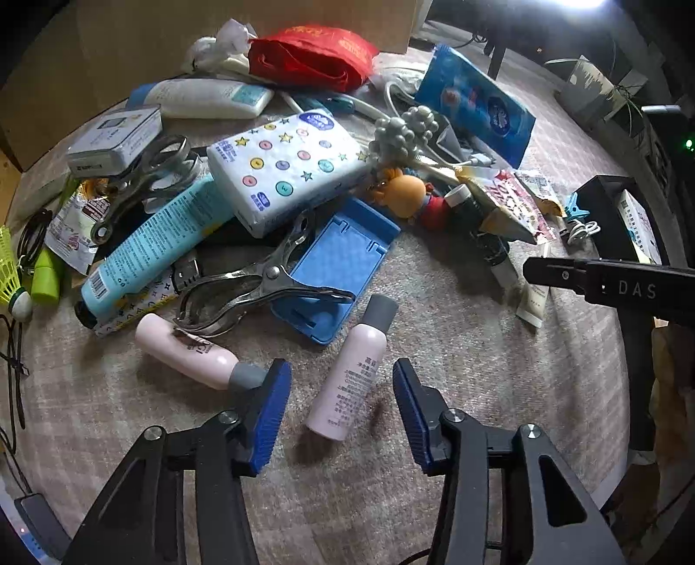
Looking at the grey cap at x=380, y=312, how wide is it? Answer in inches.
Roughly 0.5 in.
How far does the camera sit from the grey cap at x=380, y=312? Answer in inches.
Around 4.7 in.
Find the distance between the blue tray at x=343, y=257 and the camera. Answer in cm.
About 12.6 cm.
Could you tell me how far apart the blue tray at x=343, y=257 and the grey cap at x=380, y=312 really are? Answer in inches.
My estimate is 1.2 in.
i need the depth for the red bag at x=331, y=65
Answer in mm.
Looks like 144 mm.
